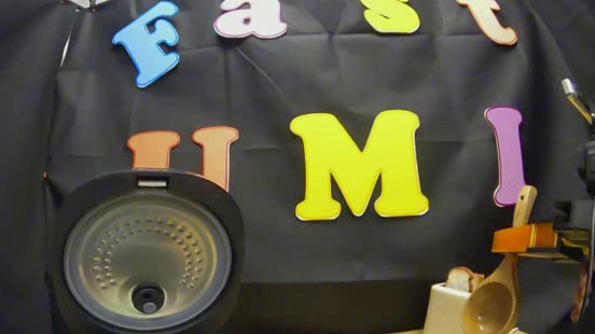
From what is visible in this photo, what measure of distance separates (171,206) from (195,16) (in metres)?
0.893

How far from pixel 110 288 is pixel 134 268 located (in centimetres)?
3.9

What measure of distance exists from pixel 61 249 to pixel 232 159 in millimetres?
603

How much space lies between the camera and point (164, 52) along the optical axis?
37.27 inches

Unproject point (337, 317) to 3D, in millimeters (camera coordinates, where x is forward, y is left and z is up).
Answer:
(771, -126, -402)

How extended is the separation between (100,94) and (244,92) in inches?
18.03

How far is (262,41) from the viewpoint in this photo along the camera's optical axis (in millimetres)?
927

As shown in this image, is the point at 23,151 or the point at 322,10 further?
the point at 322,10

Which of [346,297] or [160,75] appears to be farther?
[160,75]

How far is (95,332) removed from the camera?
29.6 cm

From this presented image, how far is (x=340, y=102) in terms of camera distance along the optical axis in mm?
864

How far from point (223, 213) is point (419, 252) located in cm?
61.0

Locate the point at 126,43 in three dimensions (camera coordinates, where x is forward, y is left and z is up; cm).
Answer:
(96.2, 51.6, 48.3)

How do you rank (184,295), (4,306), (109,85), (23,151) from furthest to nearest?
(109,85)
(23,151)
(4,306)
(184,295)

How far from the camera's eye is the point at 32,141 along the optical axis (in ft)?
2.565

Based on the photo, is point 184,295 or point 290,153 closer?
point 184,295

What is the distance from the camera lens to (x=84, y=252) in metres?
0.291

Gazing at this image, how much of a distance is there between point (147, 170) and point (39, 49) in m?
0.973

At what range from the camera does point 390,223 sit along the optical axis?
80.1 centimetres

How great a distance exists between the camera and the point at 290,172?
33.07 inches

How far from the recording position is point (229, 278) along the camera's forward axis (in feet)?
1.220

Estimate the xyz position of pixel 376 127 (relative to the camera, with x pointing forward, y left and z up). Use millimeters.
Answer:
(841, -203, 111)

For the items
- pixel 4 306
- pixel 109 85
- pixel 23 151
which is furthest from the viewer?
pixel 109 85
